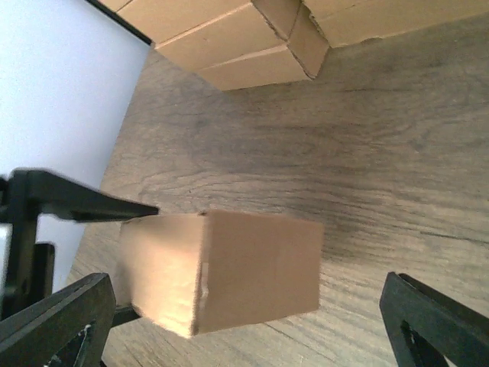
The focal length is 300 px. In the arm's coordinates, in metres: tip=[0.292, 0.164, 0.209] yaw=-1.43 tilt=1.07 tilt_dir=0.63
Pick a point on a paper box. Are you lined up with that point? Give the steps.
Paper box: pixel (258, 26)
Going straight down, the gripper lands at: (412, 311)
Error right in the image ≈ -0.061 m
Error up in the image ≈ 0.272 m
Image right, in the arm's axes = (cos(yaw), sin(yaw)) = (cos(-1.43), sin(-1.43)) = (0.140, -0.990)
Image up, in the arm's axes = (-sin(yaw), cos(yaw)) = (0.990, 0.140)
Move = error right * image right + error up * image up = -0.061 * (0.140, -0.990) + 0.272 * (0.990, 0.140) = (0.261, 0.098) m
Goal = tip + move = (0.292, 0.164) + (0.261, 0.098) = (0.553, 0.262) m
Length of the move = sqrt(0.261^2 + 0.098^2) = 0.279 m
Lined up (within 0.02 m)? 0.279 >= 0.02, so no
